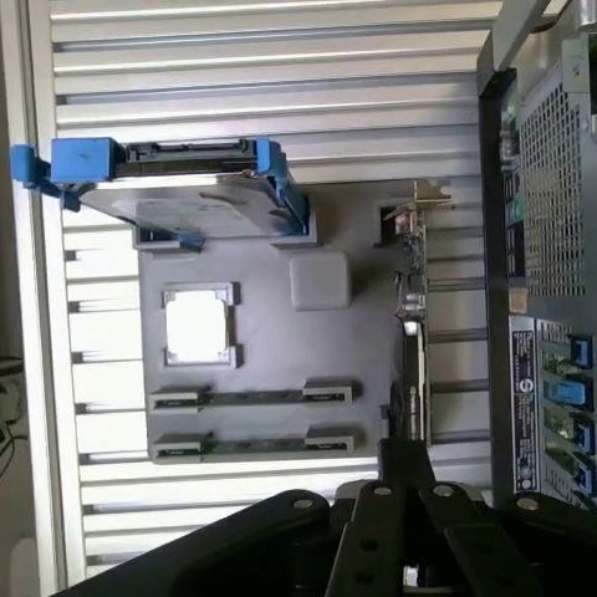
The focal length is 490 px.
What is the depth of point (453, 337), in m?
0.376
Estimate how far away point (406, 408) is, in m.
0.300
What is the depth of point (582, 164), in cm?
23.0
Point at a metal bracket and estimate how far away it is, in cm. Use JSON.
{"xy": [432, 190], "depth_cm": 25.2}
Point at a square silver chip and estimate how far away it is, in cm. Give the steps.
Position in the image: (198, 325)
Opposite edges: (201, 284), (202, 365)
Apparent size = sqrt((202 - 201)^2 + (365 - 284)^2) = 81 px
Actual size: about 6.0 cm
Depth = focal length * actual size / apparent size = 490 * 6.0 / 81 = 36.3 cm
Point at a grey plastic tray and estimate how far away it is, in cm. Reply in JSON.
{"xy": [355, 361], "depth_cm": 37.0}
